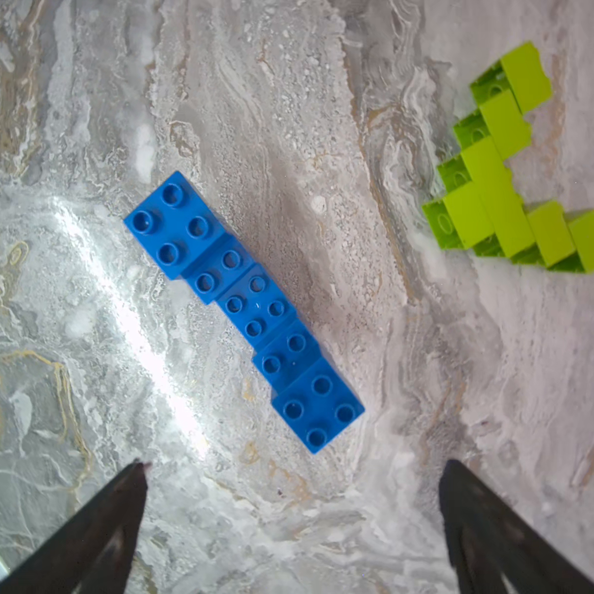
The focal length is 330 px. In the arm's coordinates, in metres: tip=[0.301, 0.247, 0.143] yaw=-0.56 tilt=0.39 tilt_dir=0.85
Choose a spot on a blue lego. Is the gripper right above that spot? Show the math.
Blue lego: at (244, 308)
Where the gripper would land: (281, 403)
Gap right in the image ≈ -0.019 m
Gap up in the image ≈ 0.034 m
Image right, in the arm's axes = (cos(yaw), sin(yaw)) = (cos(-0.56), sin(-0.56)) = (0.847, -0.531)
Image up, in the arm's axes = (-sin(yaw), cos(yaw)) = (0.531, 0.847)
Move = gap right × image right + gap up × image up = -0.019 × (0.847, -0.531) + 0.034 × (0.531, 0.847) = (0.002, 0.039) m
New position = tip + move = (0.301, 0.247) + (0.002, 0.039) = (0.303, 0.286) m
Distance to move = √(0.002² + 0.039²) = 0.039 m
Lined up (within 0.02 m)? 0.039 ≥ 0.02, so no
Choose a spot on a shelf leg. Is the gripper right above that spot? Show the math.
Shelf leg: at (502, 189)
Where the gripper would land: (281, 403)
Gap right in the image ≈ 0.125 m
Gap up in the image ≈ 0.097 m
Image right, in the arm's axes = (cos(yaw), sin(yaw)) = (cos(-0.56), sin(-0.56)) = (0.847, -0.531)
Image up, in the arm's axes = (-sin(yaw), cos(yaw)) = (0.531, 0.847)
Move = gap right × image right + gap up × image up = 0.125 × (0.847, -0.531) + 0.097 × (0.531, 0.847) = (0.157, 0.016) m
New position = tip + move = (0.301, 0.247) + (0.157, 0.016) = (0.458, 0.263) m
Distance to move = √(0.157² + 0.016²) = 0.158 m
Lined up (within 0.02 m)? 0.158 ≥ 0.02, so no
